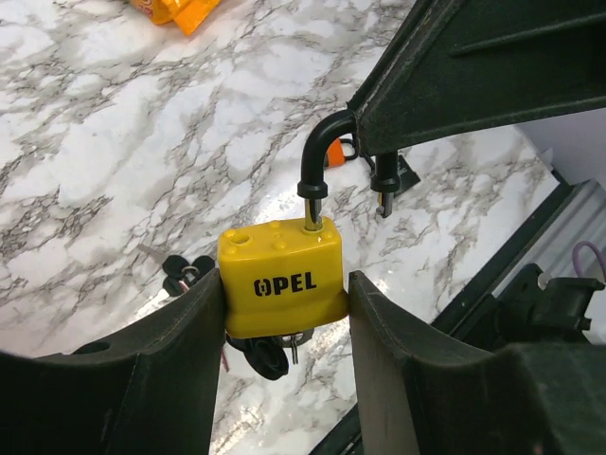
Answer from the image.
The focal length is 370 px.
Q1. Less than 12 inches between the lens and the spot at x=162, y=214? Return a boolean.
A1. False

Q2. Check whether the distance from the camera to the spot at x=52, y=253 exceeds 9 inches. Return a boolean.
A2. True

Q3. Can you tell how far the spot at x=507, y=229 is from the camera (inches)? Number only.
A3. 22.1

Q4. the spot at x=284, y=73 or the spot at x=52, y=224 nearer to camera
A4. spot at x=52, y=224

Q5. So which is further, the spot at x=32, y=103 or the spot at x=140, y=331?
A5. spot at x=32, y=103

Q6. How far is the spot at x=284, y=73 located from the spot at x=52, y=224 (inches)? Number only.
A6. 13.8

